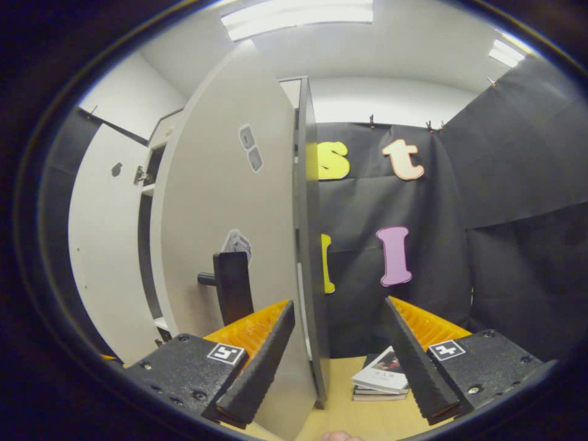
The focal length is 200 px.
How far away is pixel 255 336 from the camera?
0.311 feet

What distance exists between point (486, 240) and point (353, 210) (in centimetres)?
66.0

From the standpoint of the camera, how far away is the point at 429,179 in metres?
0.773

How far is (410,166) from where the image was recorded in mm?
807

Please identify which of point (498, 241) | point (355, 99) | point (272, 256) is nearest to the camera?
point (272, 256)

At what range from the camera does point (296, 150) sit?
359 millimetres

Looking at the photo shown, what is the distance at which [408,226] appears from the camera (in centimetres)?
75.6

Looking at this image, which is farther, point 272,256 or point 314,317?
point 314,317

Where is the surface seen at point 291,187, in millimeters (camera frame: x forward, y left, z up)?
(338, 6, 64)

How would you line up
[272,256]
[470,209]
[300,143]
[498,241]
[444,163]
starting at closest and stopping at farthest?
[272,256] < [300,143] < [498,241] < [470,209] < [444,163]

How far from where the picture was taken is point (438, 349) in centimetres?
5.0

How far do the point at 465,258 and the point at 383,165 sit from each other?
0.675 m

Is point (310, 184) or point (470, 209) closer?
point (310, 184)

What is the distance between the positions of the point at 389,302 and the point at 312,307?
20.7 centimetres

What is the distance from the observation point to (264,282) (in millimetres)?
222

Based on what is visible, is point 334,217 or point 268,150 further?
point 334,217

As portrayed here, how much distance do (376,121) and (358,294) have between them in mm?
1087

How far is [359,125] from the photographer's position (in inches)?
38.04

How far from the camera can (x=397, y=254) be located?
74.3 centimetres

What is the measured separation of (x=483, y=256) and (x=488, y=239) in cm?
10.0

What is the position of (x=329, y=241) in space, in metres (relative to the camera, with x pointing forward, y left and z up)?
(0.811, -0.149, -0.098)

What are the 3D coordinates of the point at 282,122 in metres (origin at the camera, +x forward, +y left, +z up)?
(0.314, 0.030, 0.199)

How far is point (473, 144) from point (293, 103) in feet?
2.855
